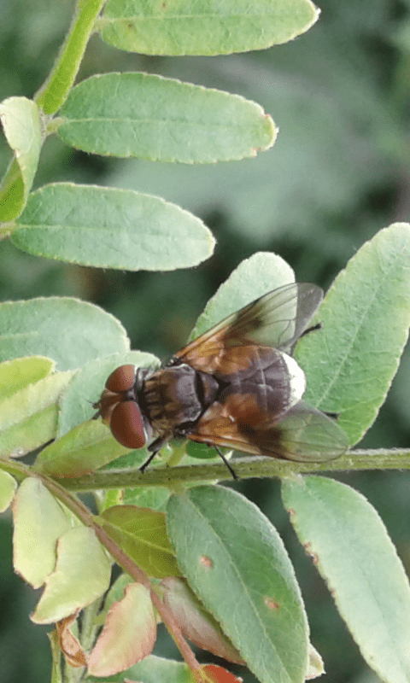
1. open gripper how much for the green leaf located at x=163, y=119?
I'd say 0.5 cm.
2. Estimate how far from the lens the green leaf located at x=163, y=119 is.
Roughly 7.8 cm from the viewpoint.
